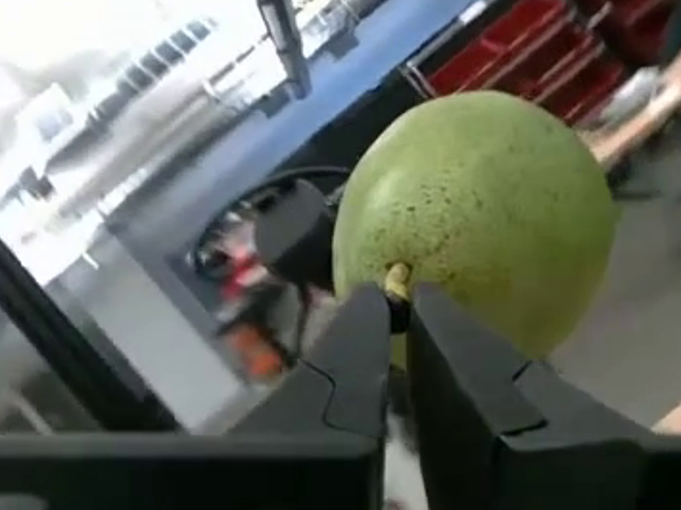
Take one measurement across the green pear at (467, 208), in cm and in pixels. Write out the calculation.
True size ≈ 6.7 cm
Edges: (354, 173), (608, 253)
Size in the image = sqrt((608 - 354)^2 + (253 - 173)^2) = 266 px
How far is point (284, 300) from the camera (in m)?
2.804
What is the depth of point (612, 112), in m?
2.771
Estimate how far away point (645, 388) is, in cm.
238.0
